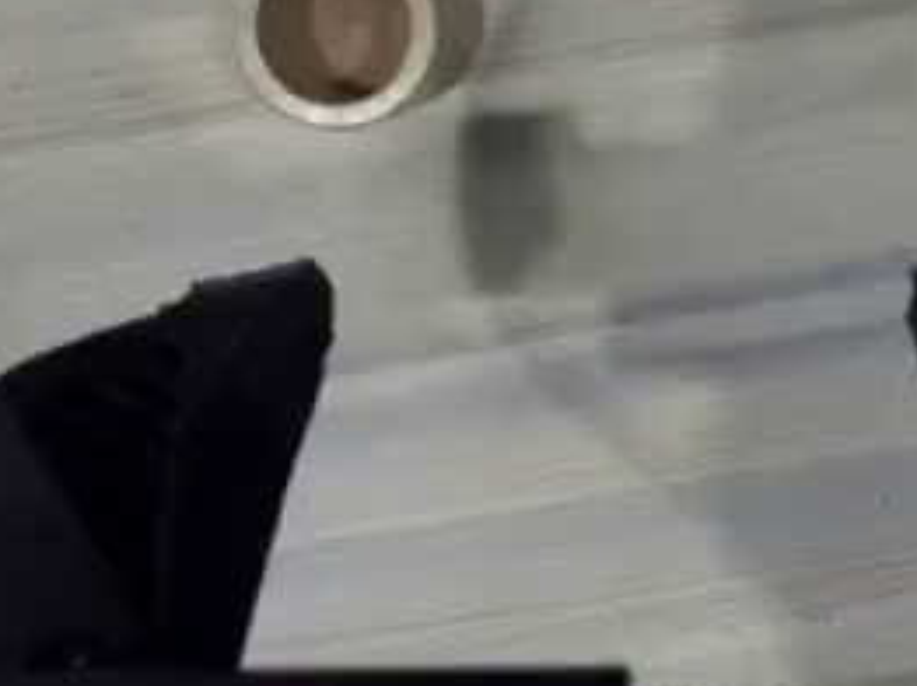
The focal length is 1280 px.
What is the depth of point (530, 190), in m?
0.42
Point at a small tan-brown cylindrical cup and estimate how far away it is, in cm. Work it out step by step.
Pixel: (365, 8)
Edge pixels: (239, 26), (481, 26)
Size in pixels = 481 - 239 = 242 px
True size ~ 7.5 cm
Depth = focal length * true size / size in pixels = 1280 * 7.5 / 242 = 39.7 cm
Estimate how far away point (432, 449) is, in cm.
43.4
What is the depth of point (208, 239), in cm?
42.3
